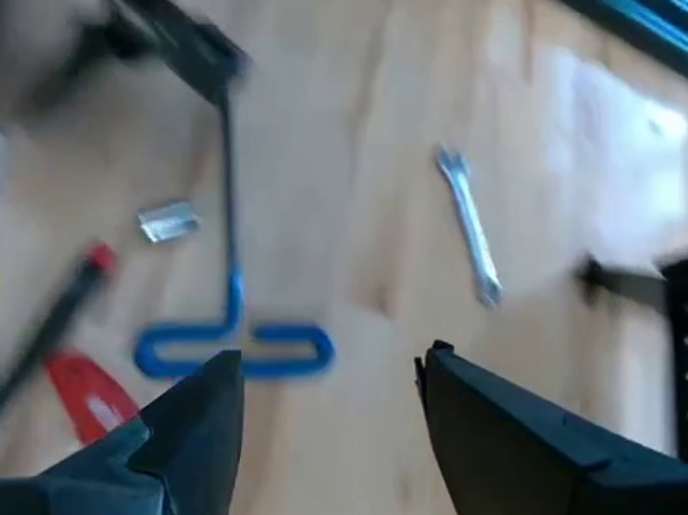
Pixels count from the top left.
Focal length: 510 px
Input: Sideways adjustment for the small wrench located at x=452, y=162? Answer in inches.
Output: right by 4.0
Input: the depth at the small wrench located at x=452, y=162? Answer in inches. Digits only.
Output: 13.7
